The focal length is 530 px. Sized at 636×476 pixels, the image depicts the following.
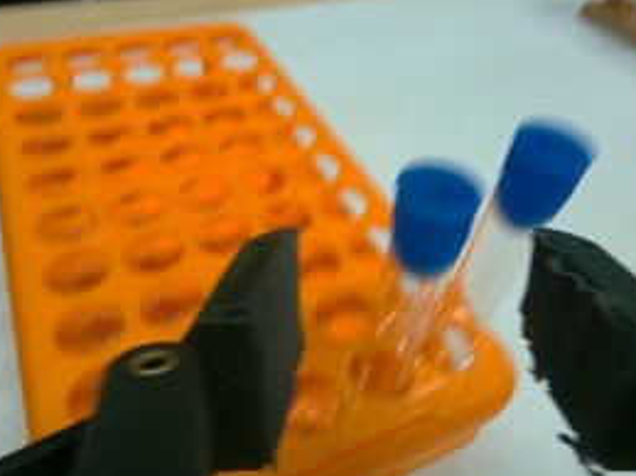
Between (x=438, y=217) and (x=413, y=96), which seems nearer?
(x=438, y=217)

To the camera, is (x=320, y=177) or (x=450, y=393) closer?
(x=450, y=393)

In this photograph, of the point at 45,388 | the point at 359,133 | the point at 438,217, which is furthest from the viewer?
the point at 359,133

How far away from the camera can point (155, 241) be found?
180mm

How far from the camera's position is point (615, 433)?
7.2 centimetres

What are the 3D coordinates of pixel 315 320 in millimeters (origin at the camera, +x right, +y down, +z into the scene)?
(0, 25, 160)

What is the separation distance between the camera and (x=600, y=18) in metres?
0.45

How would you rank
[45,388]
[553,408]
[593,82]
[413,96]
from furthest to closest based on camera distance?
[593,82] → [413,96] → [553,408] → [45,388]

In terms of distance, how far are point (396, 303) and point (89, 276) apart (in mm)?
99

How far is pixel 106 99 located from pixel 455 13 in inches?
12.99

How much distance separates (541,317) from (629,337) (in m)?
0.03

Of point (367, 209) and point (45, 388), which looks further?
point (367, 209)

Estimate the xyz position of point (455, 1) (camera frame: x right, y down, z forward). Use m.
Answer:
(0.123, -0.212, 0.473)

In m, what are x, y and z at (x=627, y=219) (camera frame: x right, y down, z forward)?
(0.168, -0.010, 0.276)

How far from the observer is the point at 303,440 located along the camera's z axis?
13.3cm

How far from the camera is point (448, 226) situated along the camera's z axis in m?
0.10

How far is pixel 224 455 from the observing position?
8.0 cm

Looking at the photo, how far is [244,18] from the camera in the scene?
0.41 m

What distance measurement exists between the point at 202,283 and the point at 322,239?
42 millimetres

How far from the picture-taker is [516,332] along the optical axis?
8.58 inches

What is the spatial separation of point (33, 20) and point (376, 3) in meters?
0.27

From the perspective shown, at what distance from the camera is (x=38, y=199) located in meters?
0.19
